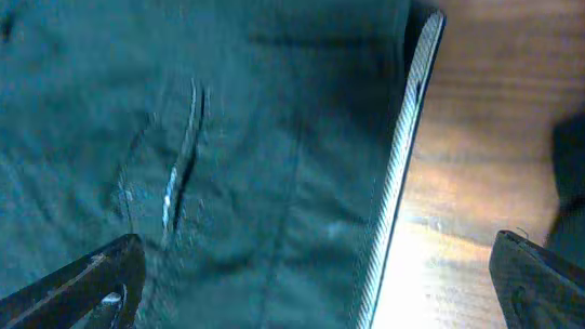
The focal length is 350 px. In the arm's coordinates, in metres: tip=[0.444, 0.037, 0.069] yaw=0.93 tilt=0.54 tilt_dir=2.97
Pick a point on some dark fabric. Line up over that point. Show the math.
Dark fabric: pixel (189, 68)
Going straight down, the gripper lands at: (356, 212)
Gap right in the image: about -0.093 m
Gap up in the image: about 0.074 m
Image right, in the arm's axes = (cos(yaw), sin(yaw)) = (cos(0.93), sin(0.93)) = (0.598, 0.802)
Image up, in the arm's axes = (-sin(yaw), cos(yaw)) = (-0.802, 0.598)
Move = gap right * image right + gap up * image up = -0.093 * (0.598, 0.802) + 0.074 * (-0.802, 0.598) = (-0.115, -0.030) m
Target = tip + move = (0.444, 0.037) + (-0.115, -0.030) = (0.329, 0.007) m
Distance to move = sqrt((-0.115)^2 + (-0.030)^2) = 0.119 m
Already lined up (within 0.02 m)? 0.119 >= 0.02, so no
